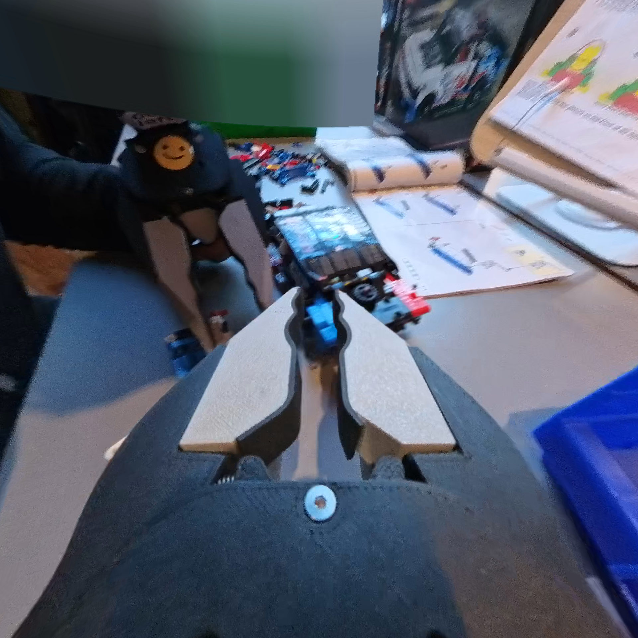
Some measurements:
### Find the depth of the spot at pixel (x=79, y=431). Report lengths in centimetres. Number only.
18.3

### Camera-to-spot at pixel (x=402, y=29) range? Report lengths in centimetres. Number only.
61.4

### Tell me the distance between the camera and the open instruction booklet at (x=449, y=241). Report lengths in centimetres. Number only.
34.8

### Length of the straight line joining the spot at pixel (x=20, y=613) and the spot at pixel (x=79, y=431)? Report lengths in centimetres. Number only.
8.7

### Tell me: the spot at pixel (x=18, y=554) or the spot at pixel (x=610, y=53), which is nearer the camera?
spot at pixel (x=18, y=554)

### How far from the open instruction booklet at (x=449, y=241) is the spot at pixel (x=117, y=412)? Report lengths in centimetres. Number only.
38.8

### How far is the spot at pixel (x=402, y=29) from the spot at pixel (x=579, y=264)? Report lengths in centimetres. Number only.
67.5

